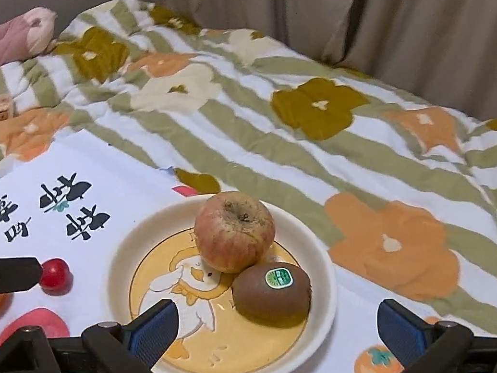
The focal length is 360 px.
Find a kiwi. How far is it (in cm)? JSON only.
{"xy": [271, 293], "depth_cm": 27.6}
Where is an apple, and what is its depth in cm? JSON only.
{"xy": [234, 224], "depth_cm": 28.9}
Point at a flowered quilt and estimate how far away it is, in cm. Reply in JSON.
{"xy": [442, 207], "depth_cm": 67.5}
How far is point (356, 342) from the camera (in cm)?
29.6
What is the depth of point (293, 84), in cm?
101.5
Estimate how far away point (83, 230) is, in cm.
34.9
